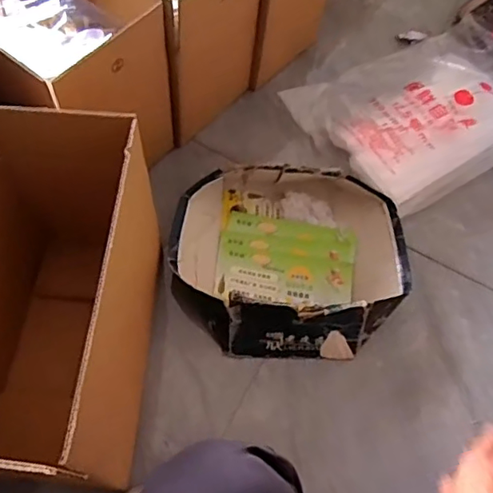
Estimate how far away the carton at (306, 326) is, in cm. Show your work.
Opposite edges: (167, 261), (409, 263)
Real size ≈ 37.0 cm
Size in the image = √((409 - 167)² + (263 - 261)²) = 242 px
Focal length ≈ 530 px
Distance = focal length × real size / size in the image = 530 × 37.0 / 242 = 81.0 cm
